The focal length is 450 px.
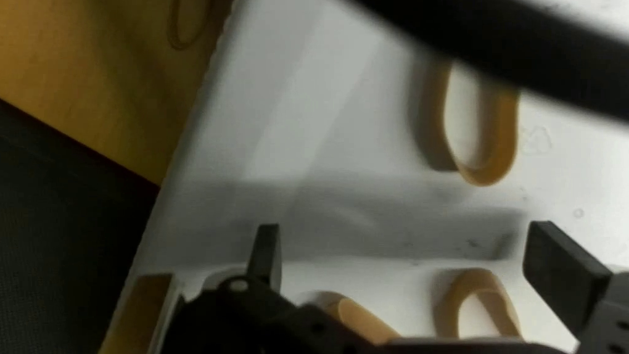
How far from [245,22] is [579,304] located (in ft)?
0.417

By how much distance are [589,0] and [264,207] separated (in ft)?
0.388

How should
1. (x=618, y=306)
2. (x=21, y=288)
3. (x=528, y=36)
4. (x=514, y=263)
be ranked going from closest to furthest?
(x=618, y=306) → (x=528, y=36) → (x=514, y=263) → (x=21, y=288)

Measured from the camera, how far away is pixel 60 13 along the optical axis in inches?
11.53

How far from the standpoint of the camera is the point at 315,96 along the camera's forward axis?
5.68 inches

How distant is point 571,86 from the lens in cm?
13.8

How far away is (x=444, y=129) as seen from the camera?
14.6 cm

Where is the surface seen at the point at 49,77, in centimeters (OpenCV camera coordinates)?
(-17.7, -6.6, 31.1)

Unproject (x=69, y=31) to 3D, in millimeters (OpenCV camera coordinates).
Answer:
(-156, -93, 297)

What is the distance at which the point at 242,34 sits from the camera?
138 mm

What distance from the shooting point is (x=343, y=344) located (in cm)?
8.5

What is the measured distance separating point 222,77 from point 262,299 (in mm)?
72

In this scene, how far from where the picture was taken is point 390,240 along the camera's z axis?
0.165 m

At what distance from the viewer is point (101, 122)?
32.2cm

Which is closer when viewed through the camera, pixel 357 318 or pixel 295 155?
pixel 295 155

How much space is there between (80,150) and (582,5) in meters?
0.327

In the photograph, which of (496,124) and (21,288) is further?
(21,288)
